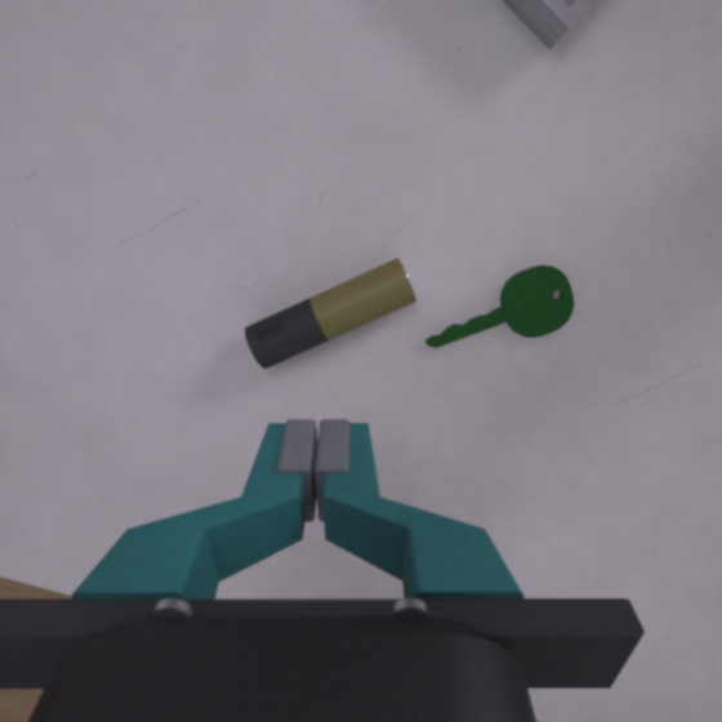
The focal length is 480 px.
Looking at this photo, what's the depth of the key at (x=521, y=307), in cm?
Answer: About 19.4 centimetres
From this vantage point, how far off is the battery at (x=330, y=313), in cm?
Answer: About 17.9 centimetres
Depth reading at the point at (x=417, y=276), in cm?
Answer: About 19.4 centimetres
For the log: distance between the key at (x=521, y=307) and the battery at (x=330, y=313), in cm?
Answer: About 7.7 centimetres
